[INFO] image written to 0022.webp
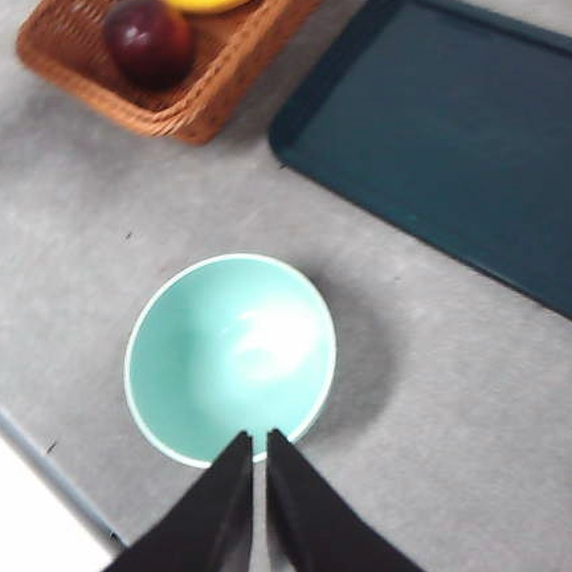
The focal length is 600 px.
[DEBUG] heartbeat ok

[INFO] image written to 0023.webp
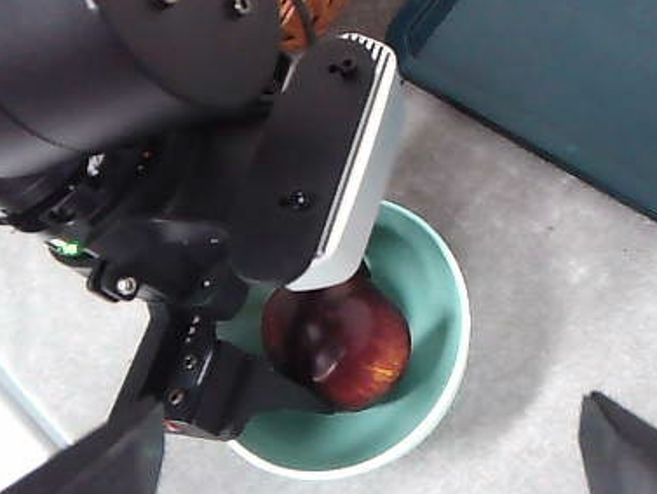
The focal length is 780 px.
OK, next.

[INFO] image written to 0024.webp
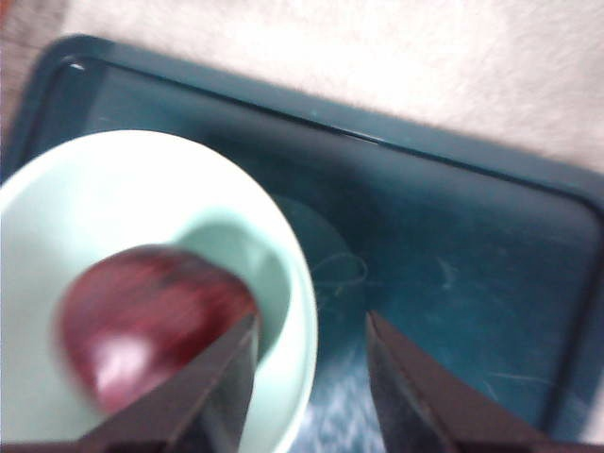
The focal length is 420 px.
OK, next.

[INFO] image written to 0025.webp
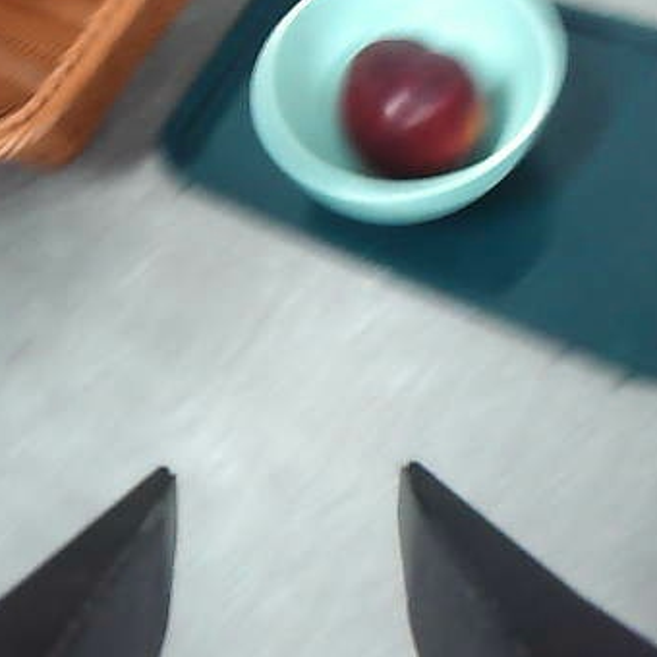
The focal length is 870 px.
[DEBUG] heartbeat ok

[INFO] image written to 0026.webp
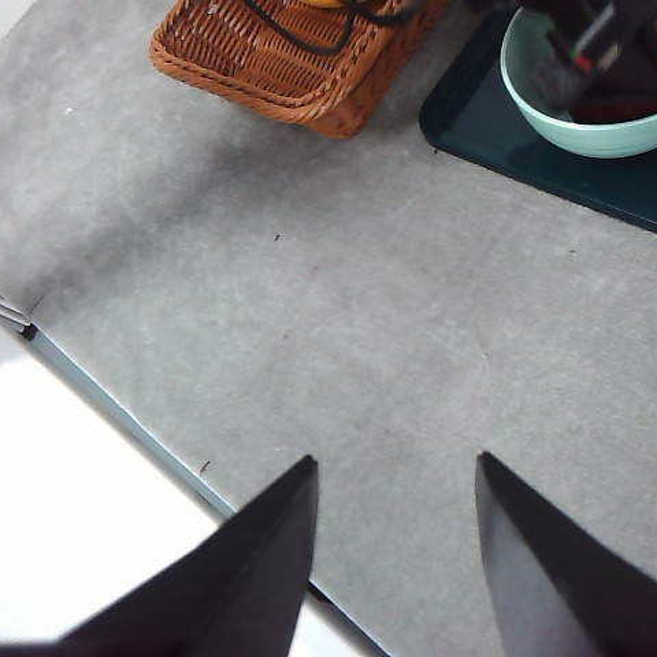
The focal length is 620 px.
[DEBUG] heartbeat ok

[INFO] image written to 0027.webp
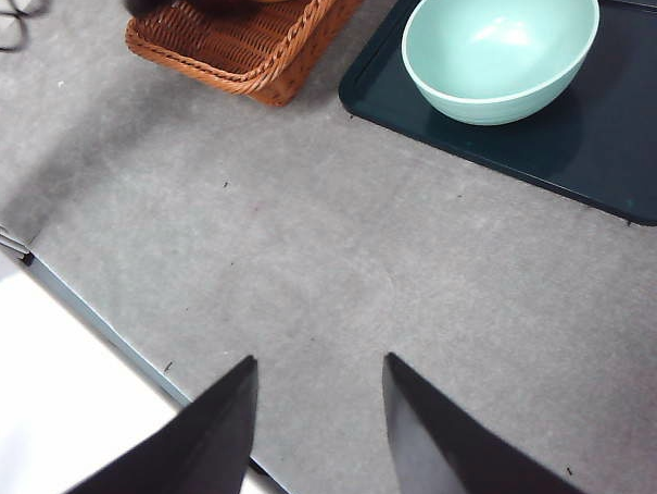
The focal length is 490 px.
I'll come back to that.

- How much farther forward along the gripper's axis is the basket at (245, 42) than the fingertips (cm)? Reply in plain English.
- 41.2 cm forward.
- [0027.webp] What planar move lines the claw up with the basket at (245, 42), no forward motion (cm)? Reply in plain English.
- Roughly 7.0 cm to the left and 8.9 cm up.
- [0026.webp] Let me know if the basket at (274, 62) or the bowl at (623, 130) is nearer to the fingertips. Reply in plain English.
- The bowl is the nearer one.
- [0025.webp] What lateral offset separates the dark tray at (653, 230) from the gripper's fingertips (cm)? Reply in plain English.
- 15.2 cm to the right, roughly.
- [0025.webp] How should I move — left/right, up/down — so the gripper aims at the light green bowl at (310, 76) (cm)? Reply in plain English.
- 1.1 cm to the right and 1.8 cm up, then it's aligned.
